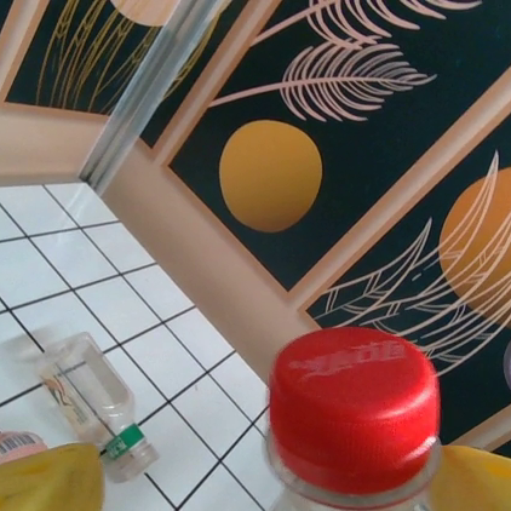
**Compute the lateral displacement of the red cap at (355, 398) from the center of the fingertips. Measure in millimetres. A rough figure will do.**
Right by 15 mm

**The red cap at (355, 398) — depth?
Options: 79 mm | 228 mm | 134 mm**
79 mm

